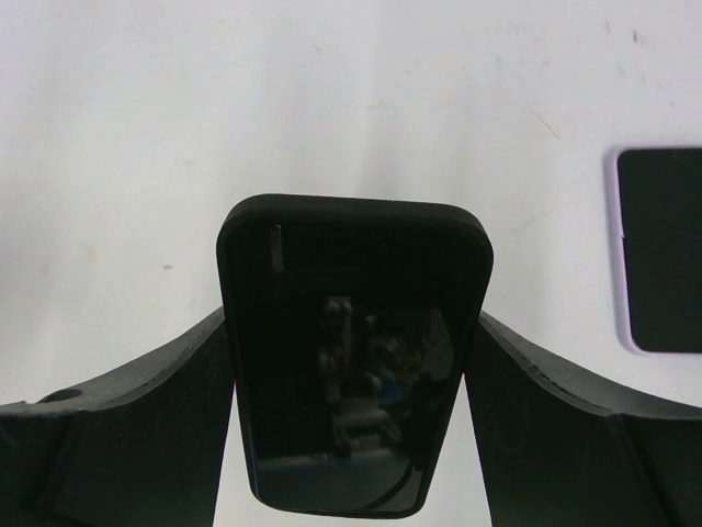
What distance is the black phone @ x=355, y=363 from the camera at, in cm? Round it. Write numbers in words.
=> fourteen centimetres
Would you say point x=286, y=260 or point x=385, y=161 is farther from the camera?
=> point x=385, y=161
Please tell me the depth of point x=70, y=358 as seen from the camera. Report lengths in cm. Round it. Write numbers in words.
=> thirty-three centimetres
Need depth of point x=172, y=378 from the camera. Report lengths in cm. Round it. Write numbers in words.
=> nine centimetres
